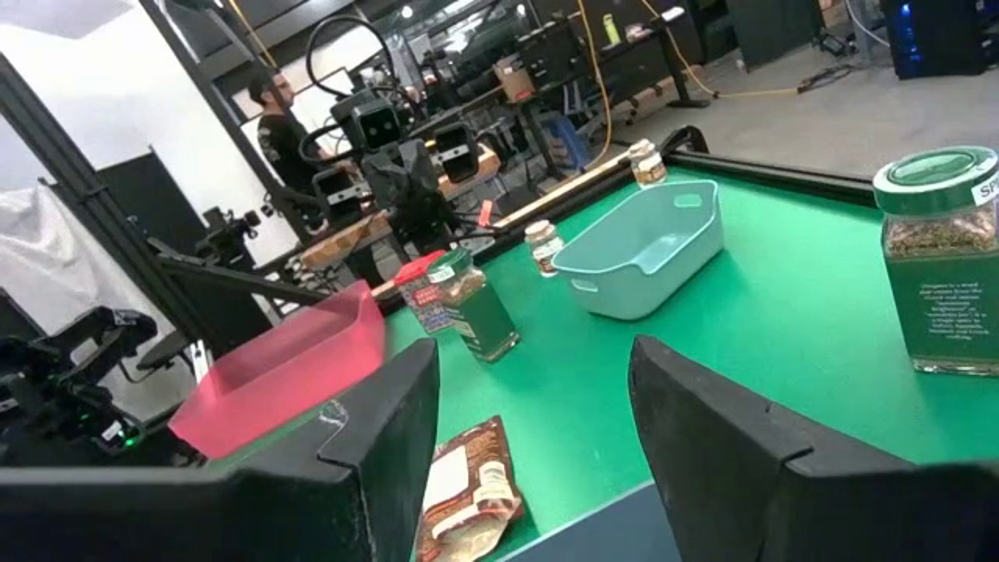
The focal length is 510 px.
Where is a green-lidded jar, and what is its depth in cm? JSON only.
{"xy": [470, 298], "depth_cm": 47.4}
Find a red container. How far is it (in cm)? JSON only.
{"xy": [300, 364], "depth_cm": 58.2}
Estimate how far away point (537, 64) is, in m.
4.297
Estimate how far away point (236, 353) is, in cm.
73.5
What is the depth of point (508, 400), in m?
0.428
